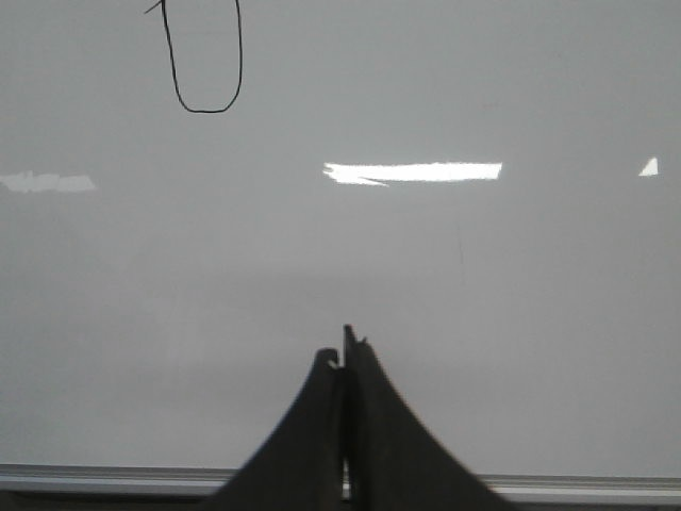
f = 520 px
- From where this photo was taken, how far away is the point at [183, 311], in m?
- Around 0.362 m.
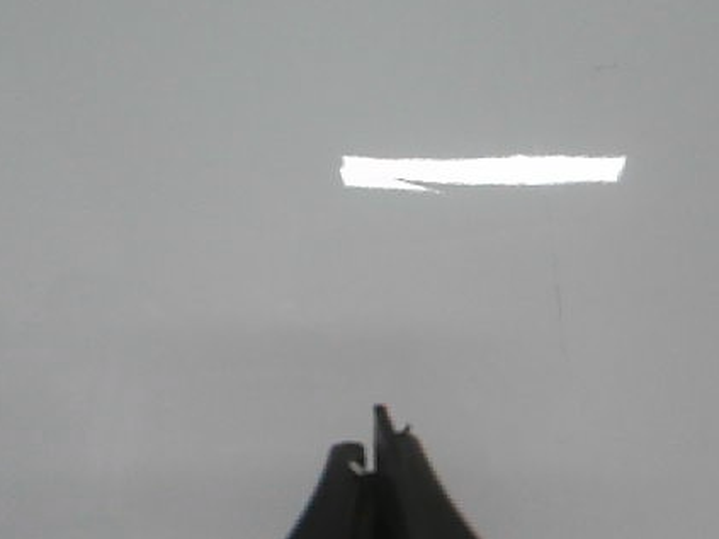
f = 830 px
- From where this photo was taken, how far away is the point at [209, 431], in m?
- Around 0.358 m.
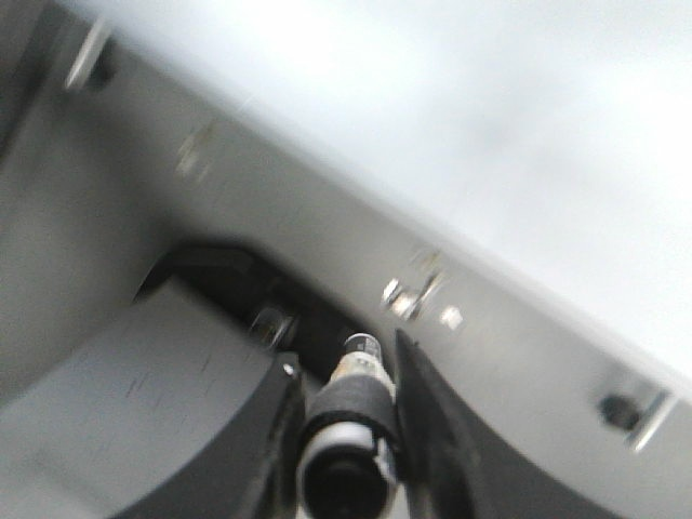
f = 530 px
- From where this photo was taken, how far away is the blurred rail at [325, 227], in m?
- Around 1.037 m.
